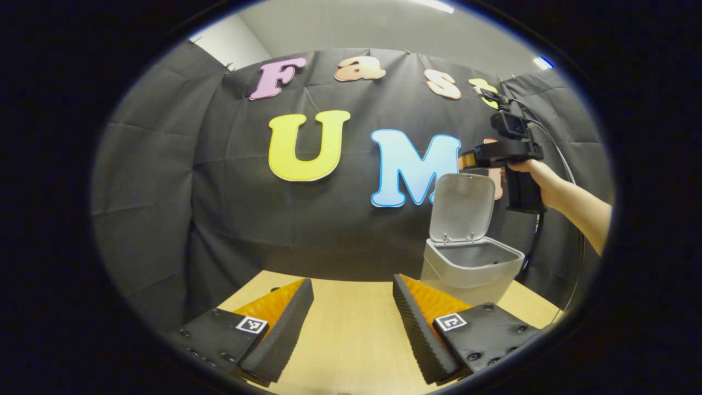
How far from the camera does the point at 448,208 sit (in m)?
0.438

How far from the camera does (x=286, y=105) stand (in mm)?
678

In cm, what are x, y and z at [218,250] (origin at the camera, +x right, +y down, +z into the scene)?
(-71.7, 29.7, 73.0)

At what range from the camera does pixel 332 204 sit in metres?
0.678

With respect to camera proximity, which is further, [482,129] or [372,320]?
[482,129]

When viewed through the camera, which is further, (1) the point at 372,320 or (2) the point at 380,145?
(2) the point at 380,145

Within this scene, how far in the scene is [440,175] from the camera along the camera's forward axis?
0.645 m

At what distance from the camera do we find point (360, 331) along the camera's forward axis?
1.259ft

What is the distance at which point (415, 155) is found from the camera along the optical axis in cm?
64.3

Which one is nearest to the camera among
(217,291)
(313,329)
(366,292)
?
(313,329)

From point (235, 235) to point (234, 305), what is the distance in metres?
0.412

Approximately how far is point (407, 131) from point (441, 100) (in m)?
0.322

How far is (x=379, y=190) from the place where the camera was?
663mm

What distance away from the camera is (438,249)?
0.434 m

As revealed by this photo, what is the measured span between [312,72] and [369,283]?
4.041 feet

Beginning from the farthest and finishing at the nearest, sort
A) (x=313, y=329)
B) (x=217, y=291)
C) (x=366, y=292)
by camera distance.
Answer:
(x=217, y=291), (x=366, y=292), (x=313, y=329)

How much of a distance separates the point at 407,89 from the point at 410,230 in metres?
0.758

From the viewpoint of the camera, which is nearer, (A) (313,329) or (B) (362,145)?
(A) (313,329)

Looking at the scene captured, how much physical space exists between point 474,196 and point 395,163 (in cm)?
33.1

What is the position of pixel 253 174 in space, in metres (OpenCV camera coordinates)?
(-0.417, -0.141, 0.678)

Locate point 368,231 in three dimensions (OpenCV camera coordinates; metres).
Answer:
(0.076, 0.126, 0.684)

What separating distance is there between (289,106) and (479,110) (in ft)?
3.286

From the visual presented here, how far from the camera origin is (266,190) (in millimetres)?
681
